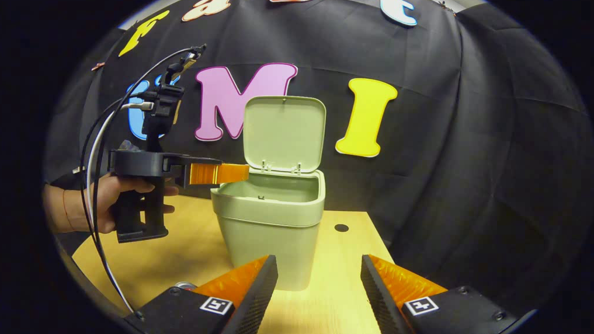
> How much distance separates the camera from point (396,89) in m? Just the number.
0.505
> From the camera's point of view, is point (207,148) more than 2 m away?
no
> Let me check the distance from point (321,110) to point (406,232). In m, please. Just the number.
0.704
